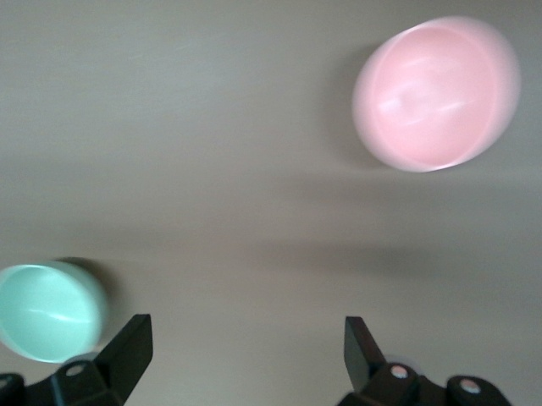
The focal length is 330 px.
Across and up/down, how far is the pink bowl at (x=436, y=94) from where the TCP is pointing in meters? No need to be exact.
right 0.19 / up 0.16
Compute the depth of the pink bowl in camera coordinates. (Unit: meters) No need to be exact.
0.35
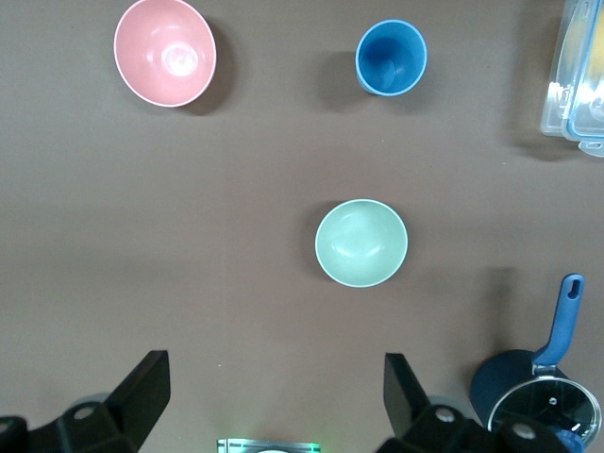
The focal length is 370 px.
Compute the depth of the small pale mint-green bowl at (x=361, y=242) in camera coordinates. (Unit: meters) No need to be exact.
0.58
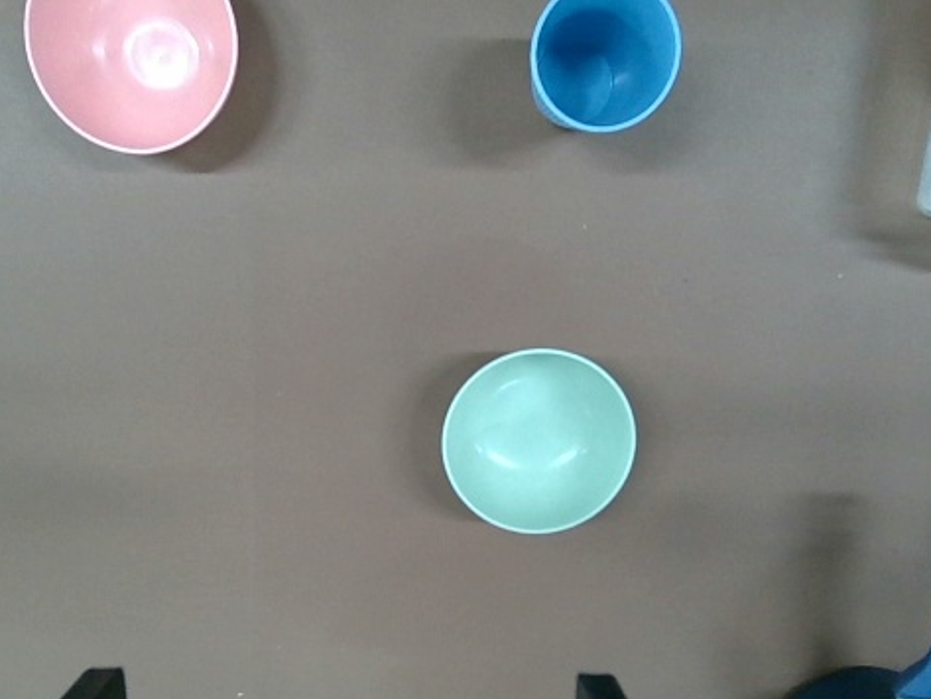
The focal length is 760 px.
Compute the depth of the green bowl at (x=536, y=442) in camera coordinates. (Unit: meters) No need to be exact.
0.58
